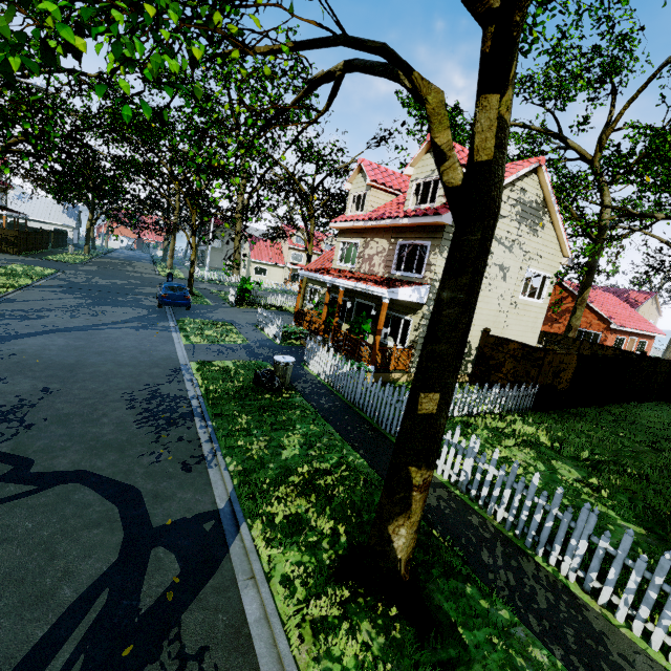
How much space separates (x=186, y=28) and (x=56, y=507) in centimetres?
605

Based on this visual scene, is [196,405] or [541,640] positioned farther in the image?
[196,405]

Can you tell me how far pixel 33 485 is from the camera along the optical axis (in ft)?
16.4

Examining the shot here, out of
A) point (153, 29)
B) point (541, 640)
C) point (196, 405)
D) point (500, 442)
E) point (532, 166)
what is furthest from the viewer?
point (532, 166)

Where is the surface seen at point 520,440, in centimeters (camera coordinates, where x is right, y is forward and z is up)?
(521, 945, -297)

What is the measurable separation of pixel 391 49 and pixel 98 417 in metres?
8.29

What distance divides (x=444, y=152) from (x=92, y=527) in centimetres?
658

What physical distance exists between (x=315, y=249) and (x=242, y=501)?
4926cm

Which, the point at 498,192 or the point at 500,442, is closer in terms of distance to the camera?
the point at 498,192

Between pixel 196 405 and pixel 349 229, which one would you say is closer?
pixel 196 405

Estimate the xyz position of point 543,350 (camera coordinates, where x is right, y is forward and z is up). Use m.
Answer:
(7.66, 12.34, -0.56)

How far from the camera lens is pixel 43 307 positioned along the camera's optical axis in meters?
14.9

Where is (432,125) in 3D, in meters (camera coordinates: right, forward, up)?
(1.17, 4.06, 2.54)

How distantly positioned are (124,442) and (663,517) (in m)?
11.0

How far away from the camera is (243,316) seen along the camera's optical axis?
2141 cm

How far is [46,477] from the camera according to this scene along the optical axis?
5207 millimetres

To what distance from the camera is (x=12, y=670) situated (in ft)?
9.68

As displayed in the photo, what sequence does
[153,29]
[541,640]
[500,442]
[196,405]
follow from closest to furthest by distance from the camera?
[153,29] < [541,640] < [196,405] < [500,442]

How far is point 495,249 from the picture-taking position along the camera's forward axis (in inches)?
543

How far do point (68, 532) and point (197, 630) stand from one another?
2253 millimetres

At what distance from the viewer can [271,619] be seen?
375 centimetres

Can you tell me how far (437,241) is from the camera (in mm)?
12461

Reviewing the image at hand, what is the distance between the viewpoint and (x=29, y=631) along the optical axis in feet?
10.7
